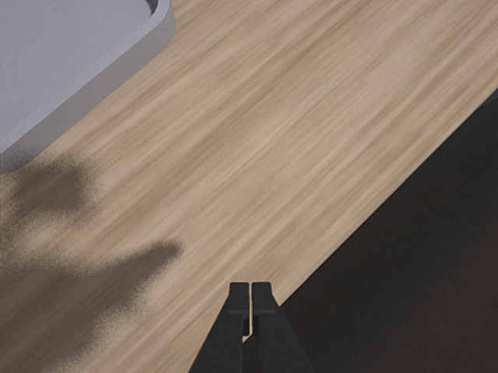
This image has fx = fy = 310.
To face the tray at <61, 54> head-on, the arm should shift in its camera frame up.
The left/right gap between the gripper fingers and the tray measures 14.0 cm to the left.
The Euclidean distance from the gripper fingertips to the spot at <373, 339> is 14.7 cm.
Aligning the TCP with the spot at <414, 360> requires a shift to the right.
